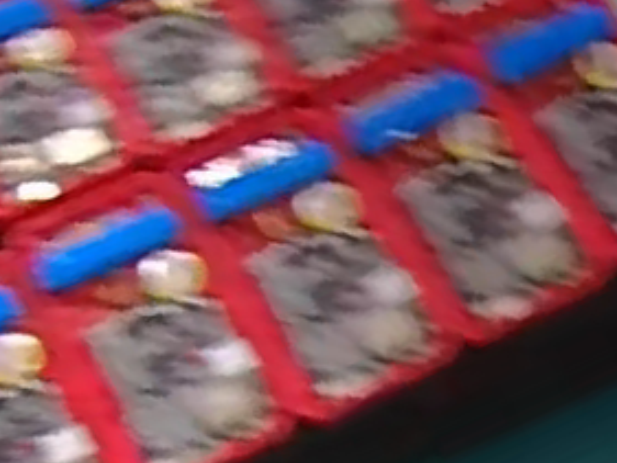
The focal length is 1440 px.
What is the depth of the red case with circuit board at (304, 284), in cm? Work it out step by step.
Edges: (249, 121), (391, 395)
True span ~ 11.4 cm
Span in the image = sqrt((391 - 249)**2 + (395 - 121)**2) = 309 px
Depth = focal length * true span / span in the image = 1440 * 11.4 / 309 = 53.1 cm
